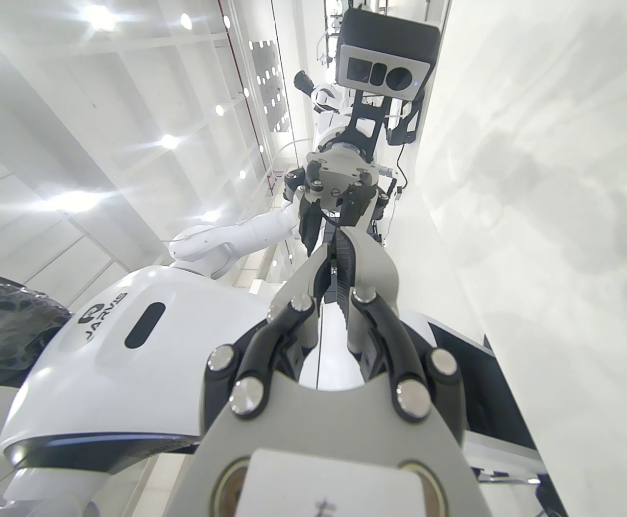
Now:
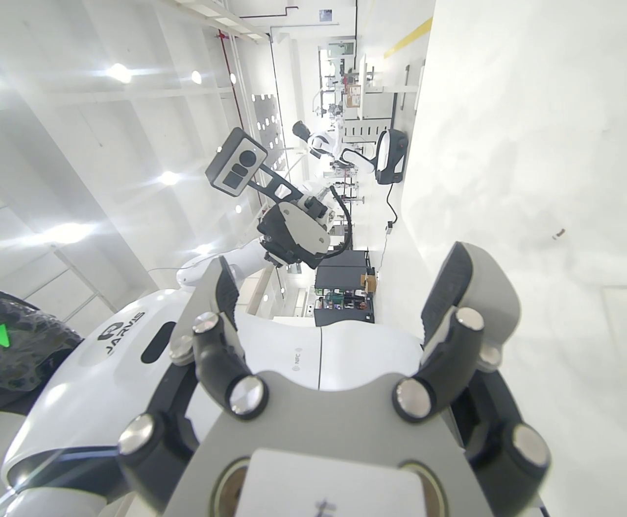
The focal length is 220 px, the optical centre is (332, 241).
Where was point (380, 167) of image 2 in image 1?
[391, 125]
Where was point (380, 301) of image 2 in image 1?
hidden
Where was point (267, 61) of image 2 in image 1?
[265, 1]
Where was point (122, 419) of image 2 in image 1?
[107, 407]
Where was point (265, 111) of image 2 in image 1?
[265, 62]
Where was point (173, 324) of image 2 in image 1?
[160, 305]
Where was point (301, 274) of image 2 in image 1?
hidden
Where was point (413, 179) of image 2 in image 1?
[429, 136]
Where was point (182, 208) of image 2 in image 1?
[186, 174]
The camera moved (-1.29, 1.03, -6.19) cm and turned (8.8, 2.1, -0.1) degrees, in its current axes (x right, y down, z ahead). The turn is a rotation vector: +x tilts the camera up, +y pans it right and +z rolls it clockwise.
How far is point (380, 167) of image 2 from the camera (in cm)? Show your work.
In image 1: (391, 125)
Lens distortion: small
Corrected for the turn = (391, 125) rotated by (-8.8, -2.1, 0.1) degrees = (379, 166)
Shift in x = 379 - 380 = -1 px, too small to triangulate
Estimated depth ≈ 298.1 cm
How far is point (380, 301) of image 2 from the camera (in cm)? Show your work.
In image 1: hidden, so can't triangulate
Estimated depth ≈ 466.2 cm
